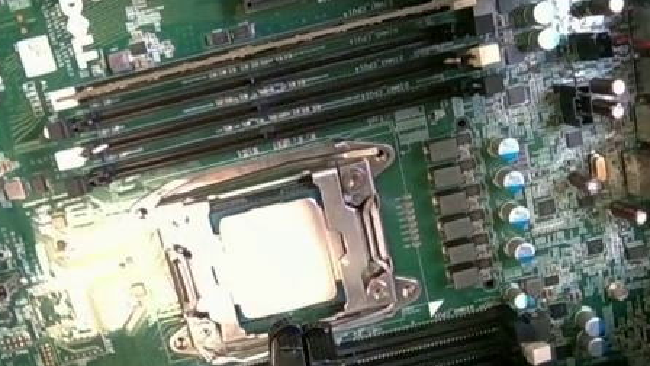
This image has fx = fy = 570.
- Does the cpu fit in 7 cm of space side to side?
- Yes
